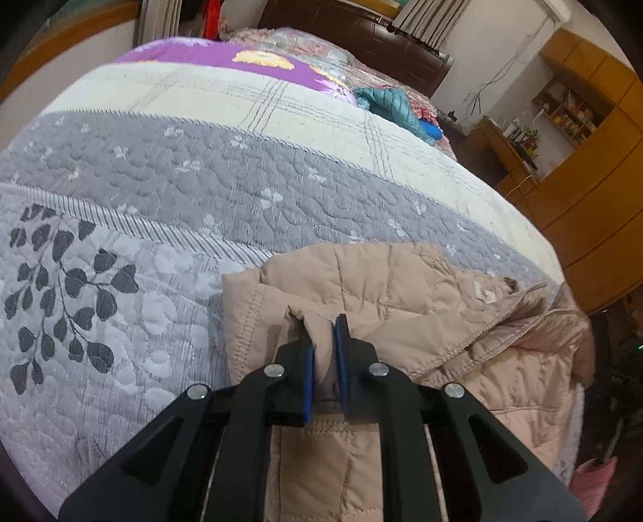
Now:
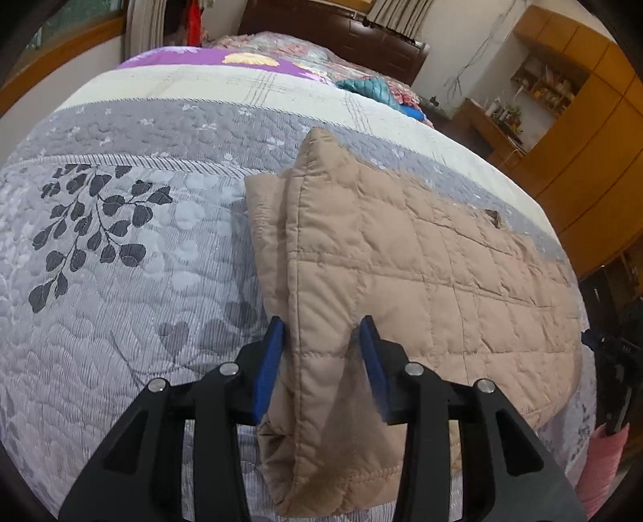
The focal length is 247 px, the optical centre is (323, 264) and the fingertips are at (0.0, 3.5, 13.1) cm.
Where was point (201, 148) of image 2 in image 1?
[177, 203]
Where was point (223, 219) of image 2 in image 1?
[198, 322]
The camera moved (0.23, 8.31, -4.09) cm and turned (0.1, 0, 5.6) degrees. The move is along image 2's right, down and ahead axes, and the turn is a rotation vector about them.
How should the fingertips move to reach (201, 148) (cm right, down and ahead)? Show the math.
Match in image 1: (177, 203)
Lens distortion: too large to triangulate
Depth ≈ 21.3 cm
Right of the camera ≈ -12.7 cm
Down from the camera ≈ -12.0 cm
Offset = (right, down, depth) - fingertips = (-12.7, -12.0, 21.3) - (0.0, 3.5, 13.1) = (-12.7, -15.5, 8.2) cm
Would the fingertips close on that exact spot? no
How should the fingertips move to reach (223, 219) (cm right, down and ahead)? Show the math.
Match in image 1: (198, 322)
Lens distortion: too large to triangulate
Depth ≈ 18.4 cm
Right of the camera ≈ -8.0 cm
Down from the camera ≈ -3.6 cm
Offset = (right, down, depth) - fingertips = (-8.0, -3.6, 18.4) - (0.0, 3.5, 13.1) = (-8.0, -7.1, 5.3) cm
Would the fingertips close on that exact spot? no
